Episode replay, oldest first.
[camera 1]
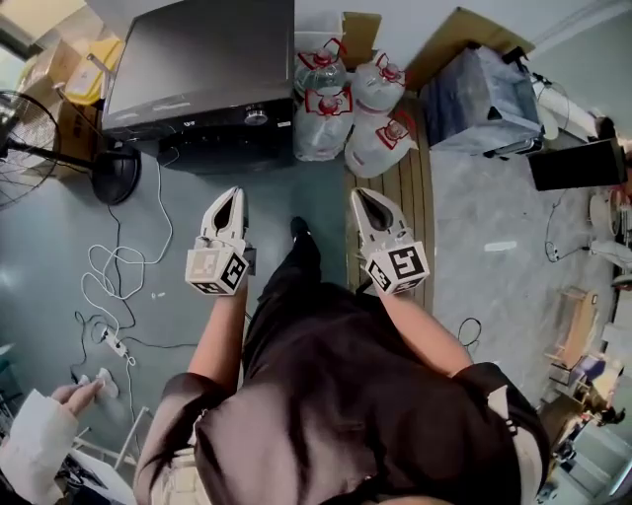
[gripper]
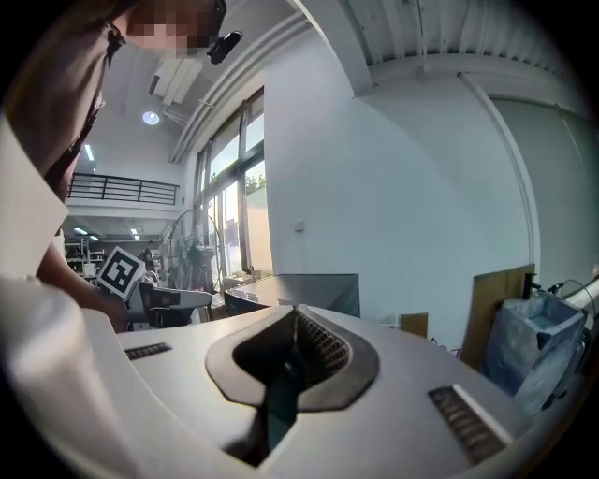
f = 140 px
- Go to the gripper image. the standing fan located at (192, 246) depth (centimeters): 106.8
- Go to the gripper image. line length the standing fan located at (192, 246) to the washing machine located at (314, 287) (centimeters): 110.0
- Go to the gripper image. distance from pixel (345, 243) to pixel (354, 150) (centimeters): 77.3
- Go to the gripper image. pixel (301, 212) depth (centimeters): 130.0
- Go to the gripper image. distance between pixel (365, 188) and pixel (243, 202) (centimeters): 199.7
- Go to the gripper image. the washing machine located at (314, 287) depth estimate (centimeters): 66.5
